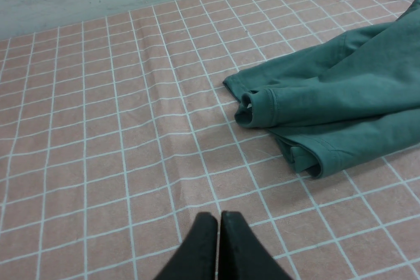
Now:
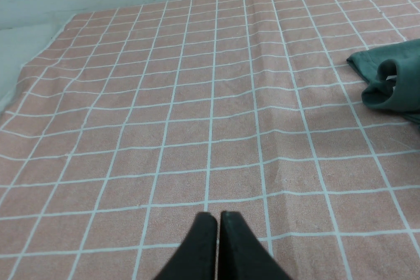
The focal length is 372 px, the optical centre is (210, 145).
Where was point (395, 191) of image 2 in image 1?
[262, 191]
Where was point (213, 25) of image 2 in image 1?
[108, 53]
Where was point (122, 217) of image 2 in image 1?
[65, 252]
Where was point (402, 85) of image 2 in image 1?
[256, 113]
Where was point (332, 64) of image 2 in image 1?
[212, 87]
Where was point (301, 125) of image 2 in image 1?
[195, 146]
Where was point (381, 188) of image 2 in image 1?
[252, 190]
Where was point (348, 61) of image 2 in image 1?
[224, 83]
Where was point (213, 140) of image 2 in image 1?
[127, 170]
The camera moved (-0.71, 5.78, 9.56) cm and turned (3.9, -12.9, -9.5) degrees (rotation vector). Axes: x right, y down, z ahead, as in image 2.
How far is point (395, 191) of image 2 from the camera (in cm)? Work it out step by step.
Same point in image 1: (262, 191)
Lens distortion: small
Without the rotation = (262, 191) rotated by (-3.9, 12.9, 9.5) degrees = (341, 236)
Shift in x = 341 − 395 = -54 px
Pixels from centre = 341 − 210 = 131 px
Depth = (focal length × move right − pixels from centre × move ahead) ÷ shift = (372 × (-0.71) − 131 × 9.56) ÷ (-54) = (-264.12 − 1252.36) ÷ (-54) = -1516.48 ÷ (-54) = 28.1 cm
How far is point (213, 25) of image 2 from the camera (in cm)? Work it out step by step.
Same point in image 1: (108, 53)
Lens distortion: small
Without the rotation = (108, 53) rotated by (-3.9, 12.9, 9.5) degrees = (208, 74)
Shift in y = 74 − 25 = 49 px
Pixels from centre = 74 − 145 = -71 px
Depth = (focal length × move down − pixels from centre × move ahead) ÷ shift = (372 × 5.78 − (-71) × 9.56) ÷ 49 = (2150.16 − (-678.76)) ÷ 49 = 2828.92 ÷ 49 = 57.7 cm
